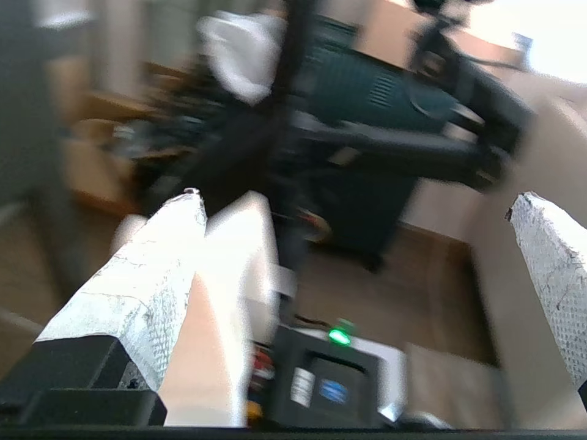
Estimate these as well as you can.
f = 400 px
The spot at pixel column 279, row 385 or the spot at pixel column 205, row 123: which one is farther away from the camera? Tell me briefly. The spot at pixel column 205, row 123 is the more distant one.
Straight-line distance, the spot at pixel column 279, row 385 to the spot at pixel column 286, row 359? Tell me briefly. Looks like 3 centimeters.
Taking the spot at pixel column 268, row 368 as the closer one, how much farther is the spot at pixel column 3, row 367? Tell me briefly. The spot at pixel column 3, row 367 sits 44 centimeters further back.
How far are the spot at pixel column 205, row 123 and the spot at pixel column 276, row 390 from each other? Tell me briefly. Around 81 centimeters, point to point.
